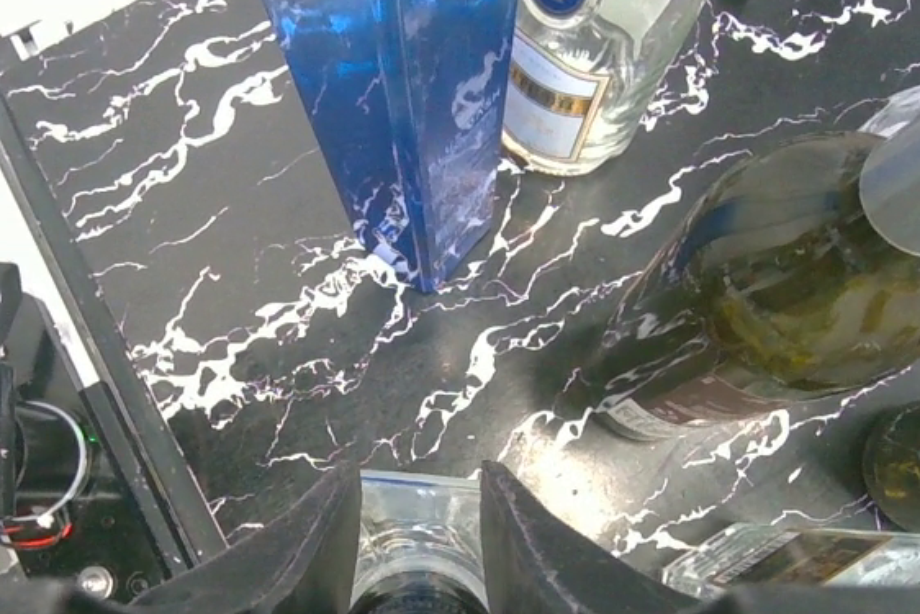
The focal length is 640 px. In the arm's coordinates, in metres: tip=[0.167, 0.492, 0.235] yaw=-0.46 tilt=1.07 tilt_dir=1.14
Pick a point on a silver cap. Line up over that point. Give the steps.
Silver cap: pixel (904, 184)
Where the gripper would land: (446, 509)
Offset right in the picture ≈ 0.100 m
Offset up in the picture ≈ 0.059 m
Picture right, in the arm's axes = (cos(yaw), sin(yaw)) = (cos(-0.46), sin(-0.46)) = (0.896, -0.444)
Picture up, in the arm's axes = (-sin(yaw), cos(yaw)) = (0.444, 0.896)
Move = offset right · picture right + offset up · picture up = 0.100 · (0.896, -0.444) + 0.059 · (0.444, 0.896) = (0.116, 0.008) m
Target = tip + move = (0.167, 0.492) + (0.116, 0.008) = (0.283, 0.500) m
Length of the move = √(0.116² + 0.008²) = 0.116 m
Already lined up (within 0.02 m)? 0.116 ≥ 0.02, so no
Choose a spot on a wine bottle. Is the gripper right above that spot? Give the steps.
Wine bottle: pixel (798, 288)
Where the gripper would land: (446, 509)
Offset right in the picture ≈ 0.096 m
Offset up in the picture ≈ 0.050 m
Picture right, in the arm's axes = (cos(yaw), sin(yaw)) = (cos(-0.46), sin(-0.46)) = (0.896, -0.444)
Picture up, in the arm's axes = (-sin(yaw), cos(yaw)) = (0.444, 0.896)
Move = offset right · picture right + offset up · picture up = 0.096 · (0.896, -0.444) + 0.050 · (0.444, 0.896) = (0.108, 0.002) m
Target = tip + move = (0.167, 0.492) + (0.108, 0.002) = (0.275, 0.494) m
Length of the move = √(0.108² + 0.002²) = 0.108 m
Lined up (within 0.02 m)? 0.108 ≥ 0.02, so no
